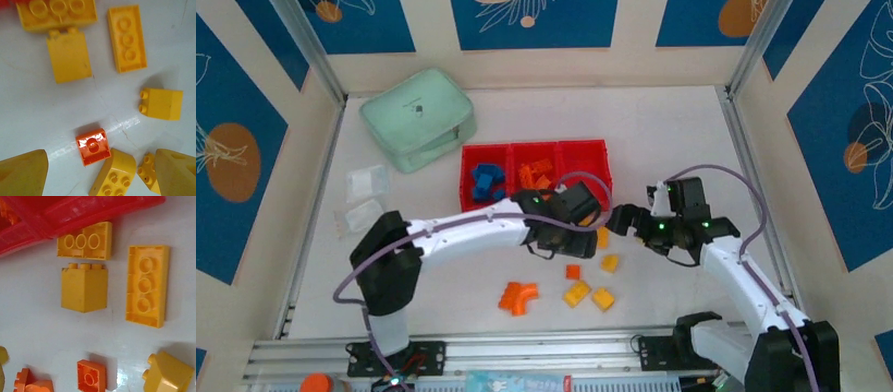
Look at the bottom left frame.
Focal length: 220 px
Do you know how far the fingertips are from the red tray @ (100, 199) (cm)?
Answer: About 12.2 centimeters
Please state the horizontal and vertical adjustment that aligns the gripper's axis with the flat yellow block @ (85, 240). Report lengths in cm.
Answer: 2.7 centimeters left / 2.2 centimeters up
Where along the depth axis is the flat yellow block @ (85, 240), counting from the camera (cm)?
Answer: About 20.8 centimeters
